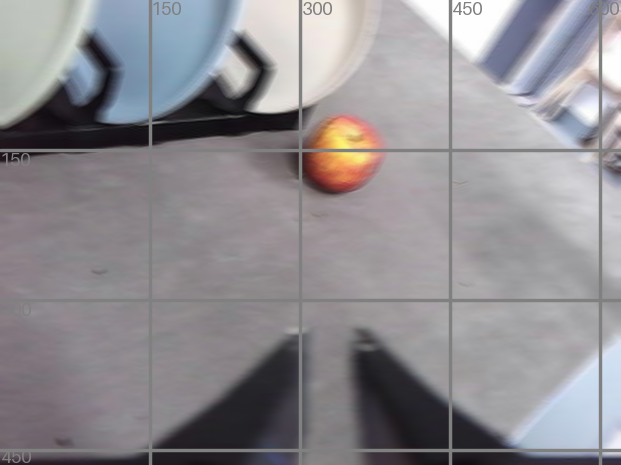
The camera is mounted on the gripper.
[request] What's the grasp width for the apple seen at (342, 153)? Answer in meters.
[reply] 0.068 m
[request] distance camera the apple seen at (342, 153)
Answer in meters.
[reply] 0.545 m
